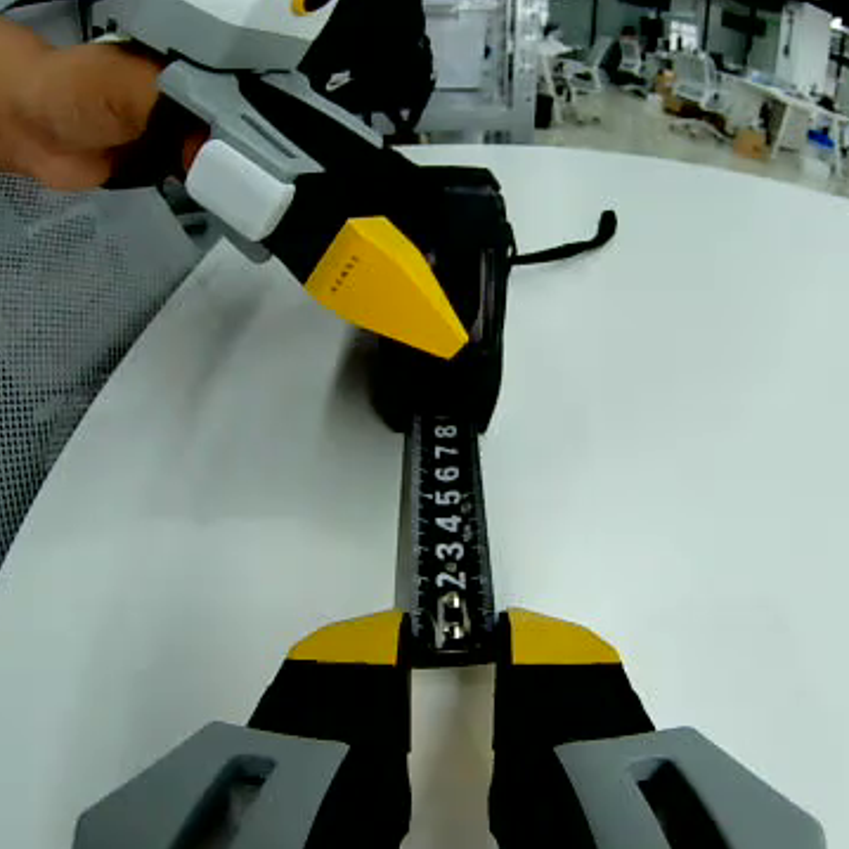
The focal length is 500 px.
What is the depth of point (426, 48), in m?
1.00
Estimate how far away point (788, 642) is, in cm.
11.5
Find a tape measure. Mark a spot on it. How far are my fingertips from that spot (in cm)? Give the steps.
Where the fingertips would meet: pixel (472, 590), depth: about 12.5 cm
Tape measure: pixel (452, 618), depth: about 11.7 cm
Ahead = object depth - fingertip depth = 11.7 - 12.5 = -0.8 cm
Right of the fingertips: about -0.5 cm
Down from the fingertips: about 0.4 cm
Straight-line distance = sqrt(ahead^2 + right^2 + down^2) = sqrt((-0.8)^2 + (-0.5)^2 + 0.4^2) = 1.0 cm
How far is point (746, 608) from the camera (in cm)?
12.7
